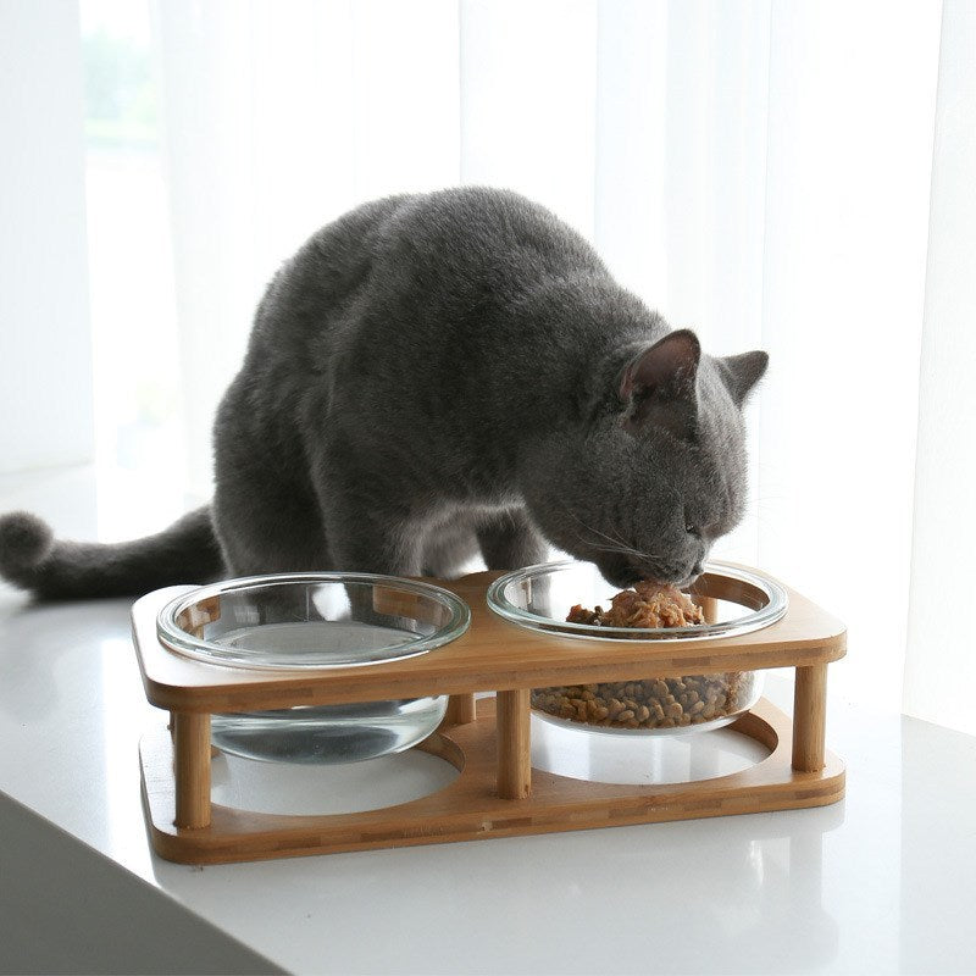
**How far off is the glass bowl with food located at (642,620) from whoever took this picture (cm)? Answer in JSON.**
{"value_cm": 87.8}

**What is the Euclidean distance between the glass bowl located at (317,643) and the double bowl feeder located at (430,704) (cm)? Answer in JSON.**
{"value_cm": 6.4}

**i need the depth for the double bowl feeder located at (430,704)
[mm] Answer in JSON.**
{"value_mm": 881}

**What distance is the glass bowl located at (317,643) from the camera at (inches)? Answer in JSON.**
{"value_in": 35.8}

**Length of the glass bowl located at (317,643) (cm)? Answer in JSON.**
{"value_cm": 13.5}

